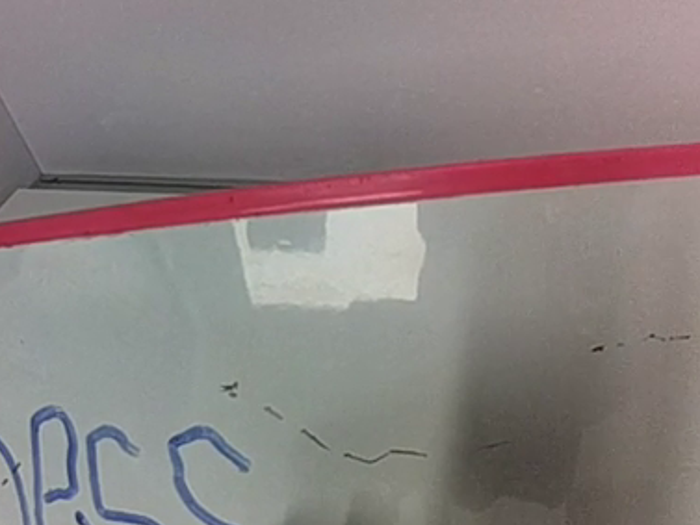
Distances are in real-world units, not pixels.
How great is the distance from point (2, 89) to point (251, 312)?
73.2 cm

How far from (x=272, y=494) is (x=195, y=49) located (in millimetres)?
507

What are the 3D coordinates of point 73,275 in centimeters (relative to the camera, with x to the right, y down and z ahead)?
(-6.2, 0.3, 13.5)

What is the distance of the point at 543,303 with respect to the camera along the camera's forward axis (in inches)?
4.69

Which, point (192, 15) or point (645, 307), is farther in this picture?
point (192, 15)

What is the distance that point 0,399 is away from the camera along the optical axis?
0.144 meters

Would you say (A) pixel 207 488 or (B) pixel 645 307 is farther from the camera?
(A) pixel 207 488

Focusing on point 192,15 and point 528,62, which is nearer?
point 528,62

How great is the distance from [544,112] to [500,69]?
50mm

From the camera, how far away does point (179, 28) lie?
0.548m

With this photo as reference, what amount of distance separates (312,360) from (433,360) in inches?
0.96

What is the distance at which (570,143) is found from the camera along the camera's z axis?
19.52 inches

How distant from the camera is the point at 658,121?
0.451 metres

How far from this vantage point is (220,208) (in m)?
0.126

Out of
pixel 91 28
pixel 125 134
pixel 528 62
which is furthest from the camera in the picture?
pixel 125 134

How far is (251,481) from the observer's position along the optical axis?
135mm

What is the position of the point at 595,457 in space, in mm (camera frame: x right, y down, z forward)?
(51, 39, 121)

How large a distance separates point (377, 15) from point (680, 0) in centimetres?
23.1

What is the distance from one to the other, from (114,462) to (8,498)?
0.041 meters

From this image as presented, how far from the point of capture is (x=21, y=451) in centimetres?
14.6

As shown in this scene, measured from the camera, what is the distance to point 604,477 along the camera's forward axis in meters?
0.121

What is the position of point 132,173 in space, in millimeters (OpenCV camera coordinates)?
(-255, -106, 720)

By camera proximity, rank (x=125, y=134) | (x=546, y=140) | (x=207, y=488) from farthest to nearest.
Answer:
1. (x=125, y=134)
2. (x=546, y=140)
3. (x=207, y=488)
